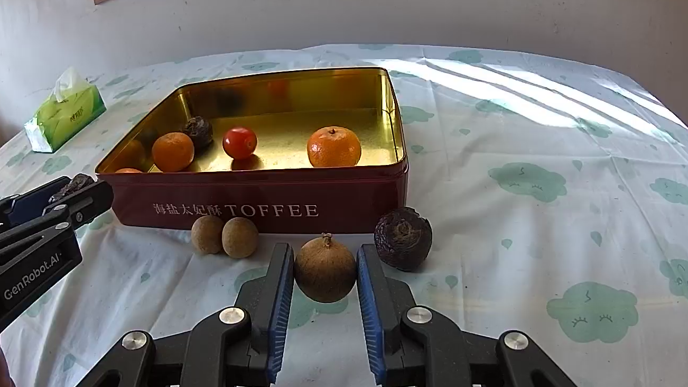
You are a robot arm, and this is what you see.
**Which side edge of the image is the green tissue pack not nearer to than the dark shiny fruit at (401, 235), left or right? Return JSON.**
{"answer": "right"}

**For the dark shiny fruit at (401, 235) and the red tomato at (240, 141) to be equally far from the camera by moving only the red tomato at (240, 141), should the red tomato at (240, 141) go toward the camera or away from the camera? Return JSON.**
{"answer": "toward the camera"}

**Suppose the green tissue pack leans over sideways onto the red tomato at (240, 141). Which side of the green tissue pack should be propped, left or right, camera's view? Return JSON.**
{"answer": "right"}

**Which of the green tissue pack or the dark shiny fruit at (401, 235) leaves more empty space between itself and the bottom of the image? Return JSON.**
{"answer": "the green tissue pack"}

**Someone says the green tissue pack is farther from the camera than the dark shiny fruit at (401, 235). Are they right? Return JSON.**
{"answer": "yes"}

